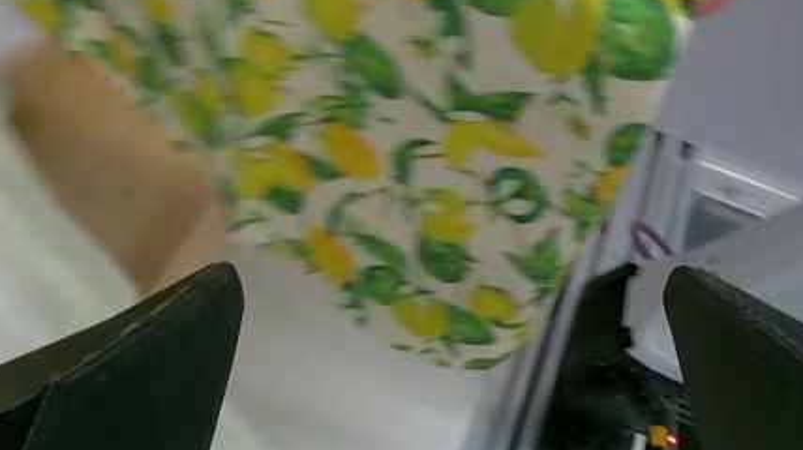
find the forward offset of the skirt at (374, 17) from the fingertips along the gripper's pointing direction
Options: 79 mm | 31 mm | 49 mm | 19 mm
79 mm
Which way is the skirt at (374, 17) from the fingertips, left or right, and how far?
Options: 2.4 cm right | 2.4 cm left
2.4 cm left
